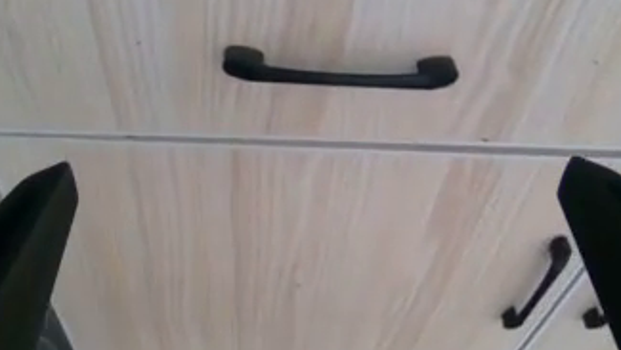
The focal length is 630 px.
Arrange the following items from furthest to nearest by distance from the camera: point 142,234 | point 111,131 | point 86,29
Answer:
point 142,234
point 111,131
point 86,29

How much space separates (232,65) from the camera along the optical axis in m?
0.368

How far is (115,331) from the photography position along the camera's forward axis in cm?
62.5

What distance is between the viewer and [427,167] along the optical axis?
0.469m

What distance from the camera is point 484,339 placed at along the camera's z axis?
666mm

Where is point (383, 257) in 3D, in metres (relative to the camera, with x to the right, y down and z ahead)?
(0.063, 0.073, 0.557)

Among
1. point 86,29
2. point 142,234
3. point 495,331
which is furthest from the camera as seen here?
point 495,331

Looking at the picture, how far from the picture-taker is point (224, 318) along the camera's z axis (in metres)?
0.619

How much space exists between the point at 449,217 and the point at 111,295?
0.314 meters

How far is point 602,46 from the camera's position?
0.388 meters

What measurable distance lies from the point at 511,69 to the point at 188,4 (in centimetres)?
19.6

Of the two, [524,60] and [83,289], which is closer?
[524,60]

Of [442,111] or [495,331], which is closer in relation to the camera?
[442,111]

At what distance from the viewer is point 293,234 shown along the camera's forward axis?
528 millimetres

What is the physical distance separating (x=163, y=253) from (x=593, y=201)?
1.523 feet

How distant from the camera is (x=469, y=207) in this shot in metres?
0.511

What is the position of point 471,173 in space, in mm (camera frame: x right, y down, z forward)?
(118, 0, 476)

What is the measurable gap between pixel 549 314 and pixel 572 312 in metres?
0.021

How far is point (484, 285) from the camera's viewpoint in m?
0.593

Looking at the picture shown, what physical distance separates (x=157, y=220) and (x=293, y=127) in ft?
0.498

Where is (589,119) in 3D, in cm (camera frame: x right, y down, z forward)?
(18.6, -3.6, 43.9)

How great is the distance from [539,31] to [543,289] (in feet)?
0.866

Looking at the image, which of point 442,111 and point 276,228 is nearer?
point 442,111
